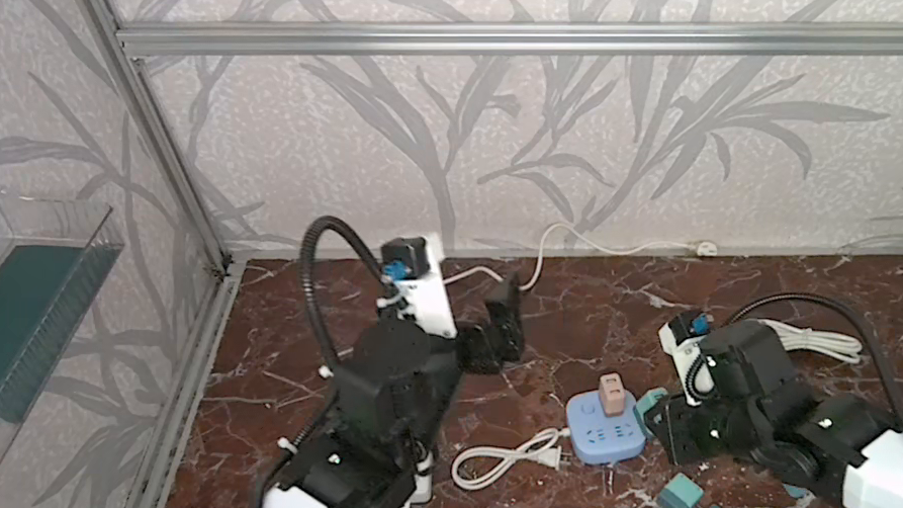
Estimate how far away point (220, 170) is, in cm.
115.4
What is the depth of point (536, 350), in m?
1.129
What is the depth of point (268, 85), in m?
1.043
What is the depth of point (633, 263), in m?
1.252
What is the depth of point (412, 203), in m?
1.215
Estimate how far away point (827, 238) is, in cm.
128.4
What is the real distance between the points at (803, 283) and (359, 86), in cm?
75.1
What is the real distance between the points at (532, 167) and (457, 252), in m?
0.213
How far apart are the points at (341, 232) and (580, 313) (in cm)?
65.2
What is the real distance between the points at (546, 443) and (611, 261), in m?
0.390
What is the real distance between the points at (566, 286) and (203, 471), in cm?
59.5
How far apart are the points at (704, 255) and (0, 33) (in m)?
0.991
